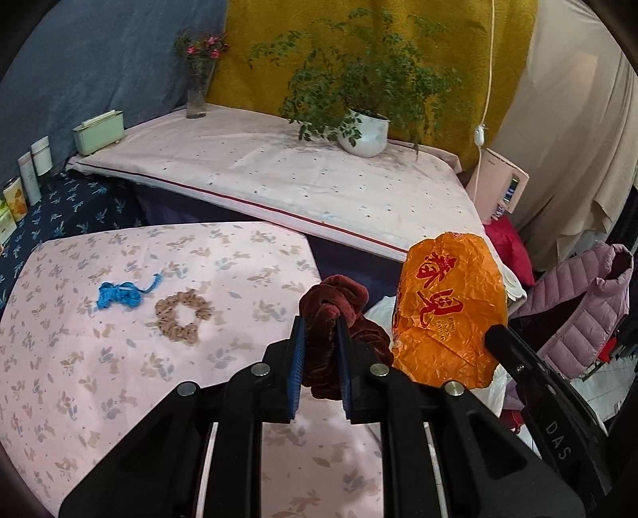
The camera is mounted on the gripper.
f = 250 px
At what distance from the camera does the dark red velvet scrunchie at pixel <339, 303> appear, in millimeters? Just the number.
123
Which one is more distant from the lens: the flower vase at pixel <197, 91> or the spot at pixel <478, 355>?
flower vase at pixel <197, 91>
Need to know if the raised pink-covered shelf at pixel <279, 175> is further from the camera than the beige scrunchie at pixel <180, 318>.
Yes
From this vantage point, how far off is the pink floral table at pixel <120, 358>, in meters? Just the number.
0.208
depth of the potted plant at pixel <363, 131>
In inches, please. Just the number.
25.4
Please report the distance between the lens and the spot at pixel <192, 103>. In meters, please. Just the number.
0.809
